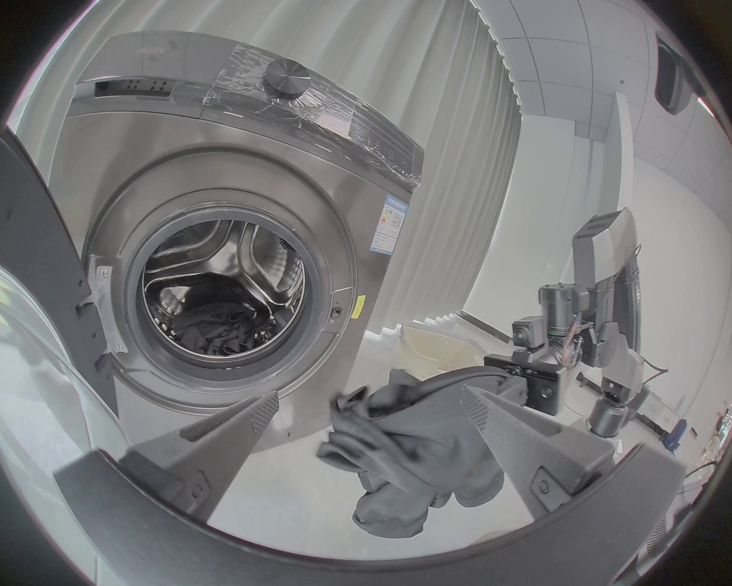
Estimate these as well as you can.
Question: Is the gap between the camera and pixel 220,377 smaller than 200 millimetres?
Answer: no

Question: Find the distance between pixel 490,270 and the camera. I need it in mm.
Answer: 2113 millimetres

Question: Range to pixel 499,316 in mm?
Answer: 2082 millimetres

Question: Along the viewing direction, how far away is pixel 455,352 in mm?
Answer: 829 millimetres

Question: Pixel 434,389 and pixel 515,297: which of them is farther from the lens?
Answer: pixel 515,297

Question: Checking: how far is pixel 490,270 from pixel 338,215 in mm?
Answer: 2380 millimetres

Question: Find the depth of pixel 338,215. I need it in mm.
Answer: 299 millimetres

Question: How long would a straight line from pixel 455,352 to pixel 434,389 be in mm?
Answer: 754 millimetres

